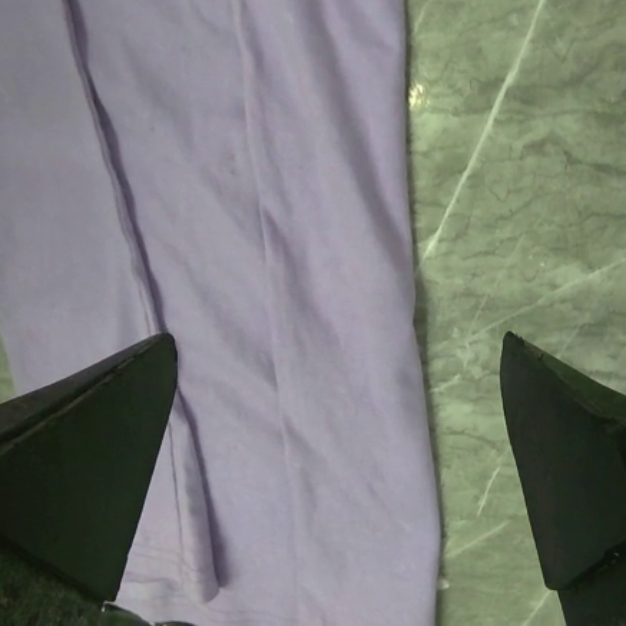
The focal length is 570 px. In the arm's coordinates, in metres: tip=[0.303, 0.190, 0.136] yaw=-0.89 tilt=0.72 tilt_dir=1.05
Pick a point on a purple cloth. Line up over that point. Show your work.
Purple cloth: pixel (176, 109)
Spot straight below the gripper: (427, 264)
Error right in the image: about -0.127 m
Error up in the image: about 0.073 m
Image right, in the arm's axes = (cos(yaw), sin(yaw)) = (cos(-0.89), sin(-0.89)) = (0.629, -0.777)
Image up, in the arm's axes = (-sin(yaw), cos(yaw)) = (0.777, 0.629)
Move = error right * image right + error up * image up = -0.127 * (0.629, -0.777) + 0.073 * (0.777, 0.629) = (-0.023, 0.145) m
Target = tip + move = (0.303, 0.190) + (-0.023, 0.145) = (0.280, 0.335) m
Length of the move = sqrt((-0.023)^2 + 0.145^2) = 0.147 m
Lined up before moving (within 0.02 m)? 0.147 >= 0.02, so no
